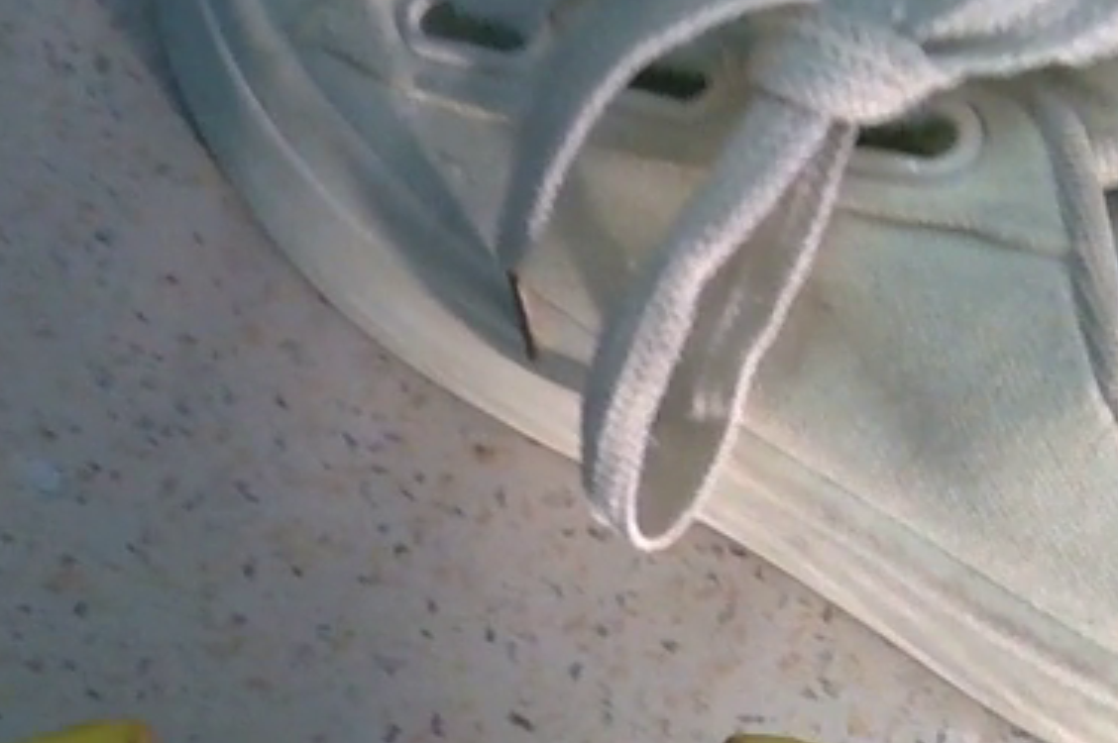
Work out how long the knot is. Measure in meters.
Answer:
0.022 m
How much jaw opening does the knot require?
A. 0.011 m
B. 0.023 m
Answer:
A
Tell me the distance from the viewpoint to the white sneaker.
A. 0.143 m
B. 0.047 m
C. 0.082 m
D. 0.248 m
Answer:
A
